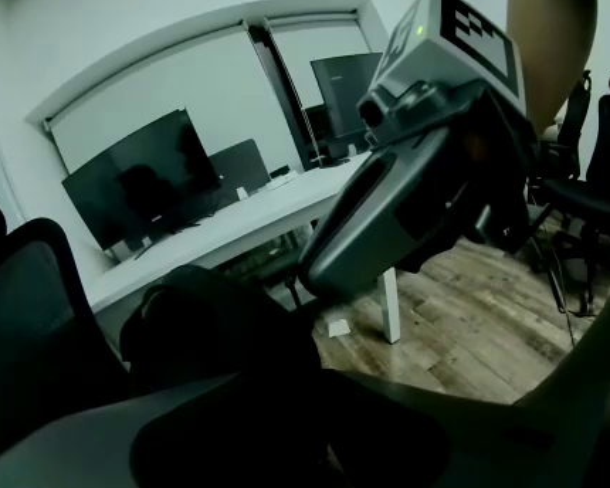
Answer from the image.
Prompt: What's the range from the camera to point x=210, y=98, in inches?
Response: ~43.0 inches

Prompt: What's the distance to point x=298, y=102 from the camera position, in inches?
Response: ~51.9 inches

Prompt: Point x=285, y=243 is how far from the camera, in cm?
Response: ~190.4 centimeters

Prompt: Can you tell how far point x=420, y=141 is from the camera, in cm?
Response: ~9.8 centimeters

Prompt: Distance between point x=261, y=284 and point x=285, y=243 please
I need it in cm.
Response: ~45.6 centimeters

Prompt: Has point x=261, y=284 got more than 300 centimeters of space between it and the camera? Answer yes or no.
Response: No

